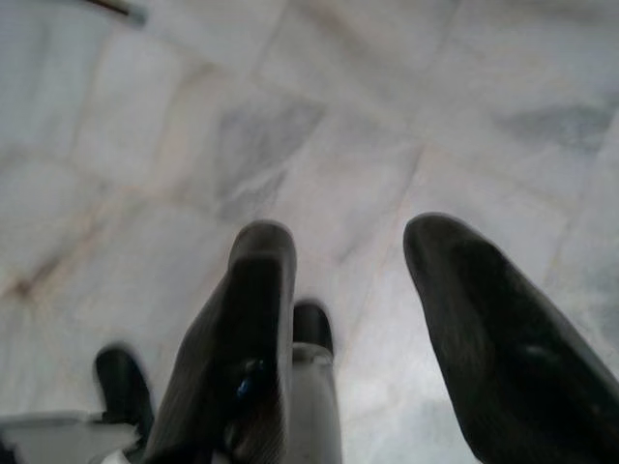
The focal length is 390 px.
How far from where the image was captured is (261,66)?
67.1 centimetres

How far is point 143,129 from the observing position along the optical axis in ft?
2.18

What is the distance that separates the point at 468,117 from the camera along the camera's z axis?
2.181 feet

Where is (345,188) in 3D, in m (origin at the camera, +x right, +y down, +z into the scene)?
(0.058, -0.069, 0.655)

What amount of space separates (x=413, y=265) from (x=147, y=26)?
76.7 centimetres

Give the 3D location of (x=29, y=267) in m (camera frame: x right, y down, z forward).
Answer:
(-0.472, 0.063, 0.646)

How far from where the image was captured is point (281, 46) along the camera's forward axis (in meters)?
0.67

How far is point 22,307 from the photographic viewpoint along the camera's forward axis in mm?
642

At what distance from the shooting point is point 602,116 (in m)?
0.67

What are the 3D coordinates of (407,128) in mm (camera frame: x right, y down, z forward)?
(164, -173, 662)

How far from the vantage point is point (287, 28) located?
676mm

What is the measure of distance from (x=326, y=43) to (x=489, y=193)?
1.249 ft

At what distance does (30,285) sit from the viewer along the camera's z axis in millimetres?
644

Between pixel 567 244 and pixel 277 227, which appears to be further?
pixel 567 244

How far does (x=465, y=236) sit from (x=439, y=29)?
28.27 inches

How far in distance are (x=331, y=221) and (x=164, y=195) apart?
284mm

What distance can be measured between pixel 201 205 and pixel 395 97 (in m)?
0.38

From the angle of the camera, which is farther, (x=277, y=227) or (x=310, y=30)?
(x=310, y=30)

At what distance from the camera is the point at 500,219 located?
2.148 ft

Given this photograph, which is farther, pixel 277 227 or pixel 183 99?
pixel 183 99

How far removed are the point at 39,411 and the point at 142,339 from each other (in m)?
0.20
